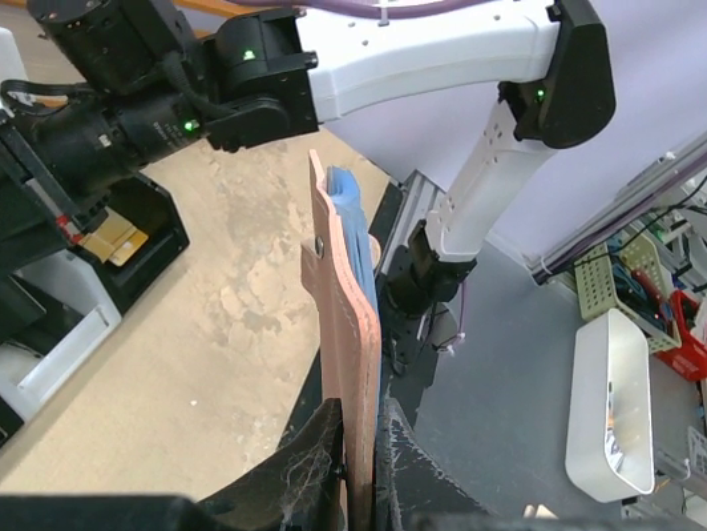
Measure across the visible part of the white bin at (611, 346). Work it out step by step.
Actual size ≈ 13.3 cm
Edges: (570, 405), (649, 405)
Apparent size = 649 − 570 = 79 px
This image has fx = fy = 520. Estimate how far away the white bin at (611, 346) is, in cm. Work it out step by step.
Distance from the camera = focal length × actual size ÷ apparent size = 520 × 13.3 ÷ 79 = 87.5 cm
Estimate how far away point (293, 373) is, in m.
0.600
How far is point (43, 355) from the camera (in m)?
0.444
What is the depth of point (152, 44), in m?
0.313
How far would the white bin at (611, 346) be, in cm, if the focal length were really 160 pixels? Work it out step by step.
Distance from the camera = focal length × actual size ÷ apparent size = 160 × 13.3 ÷ 79 = 26.9 cm
